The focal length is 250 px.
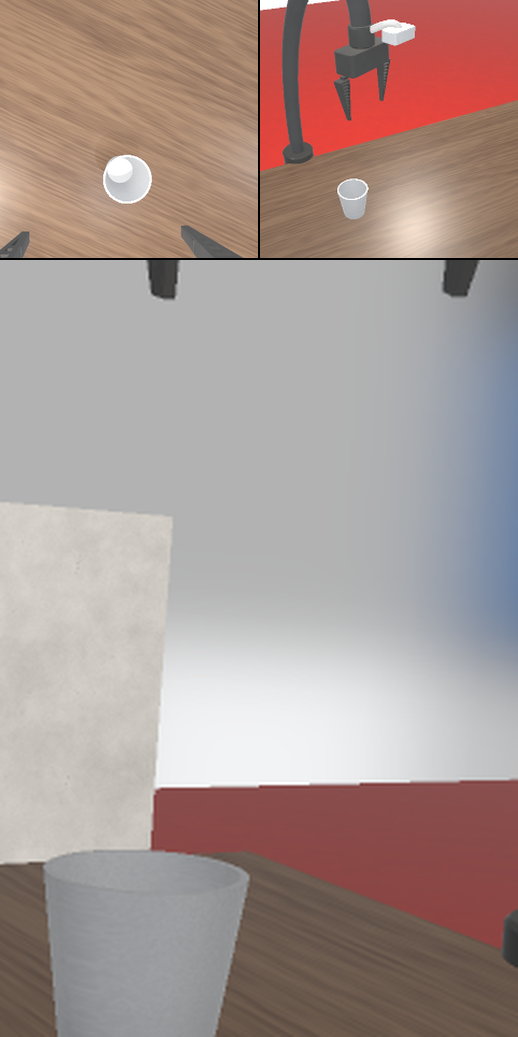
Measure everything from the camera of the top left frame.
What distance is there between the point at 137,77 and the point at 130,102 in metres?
0.046

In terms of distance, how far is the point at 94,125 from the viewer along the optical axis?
1.453ft

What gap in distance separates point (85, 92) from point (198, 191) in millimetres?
276

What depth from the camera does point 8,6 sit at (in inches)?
16.16

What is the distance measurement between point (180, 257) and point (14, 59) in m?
0.469

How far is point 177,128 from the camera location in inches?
18.56

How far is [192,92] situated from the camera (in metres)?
0.475

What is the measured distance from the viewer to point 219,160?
1.598 ft

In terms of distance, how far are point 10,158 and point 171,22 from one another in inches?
14.98

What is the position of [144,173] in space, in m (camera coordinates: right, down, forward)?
(0.023, 0.071, 0.402)

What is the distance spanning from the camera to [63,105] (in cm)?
43.2

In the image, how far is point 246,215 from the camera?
0.499 meters

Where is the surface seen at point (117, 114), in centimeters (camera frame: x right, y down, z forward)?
(-2.2, -2.5, 45.0)

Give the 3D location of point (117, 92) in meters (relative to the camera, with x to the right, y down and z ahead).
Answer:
(-0.022, -0.067, 0.449)

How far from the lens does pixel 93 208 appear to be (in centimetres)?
44.5

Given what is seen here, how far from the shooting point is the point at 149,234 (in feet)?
1.528
